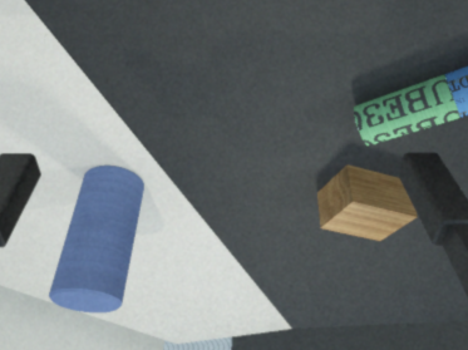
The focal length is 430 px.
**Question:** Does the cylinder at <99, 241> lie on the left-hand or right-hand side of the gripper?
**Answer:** Left

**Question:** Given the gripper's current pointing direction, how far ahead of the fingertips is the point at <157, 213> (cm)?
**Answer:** 13.8 centimetres

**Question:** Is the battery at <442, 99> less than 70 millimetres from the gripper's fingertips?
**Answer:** No

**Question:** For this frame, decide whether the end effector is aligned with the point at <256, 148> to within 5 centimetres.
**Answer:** No

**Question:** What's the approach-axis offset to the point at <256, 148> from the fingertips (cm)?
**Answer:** 11.0 centimetres

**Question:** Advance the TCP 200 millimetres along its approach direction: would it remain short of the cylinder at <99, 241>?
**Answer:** No

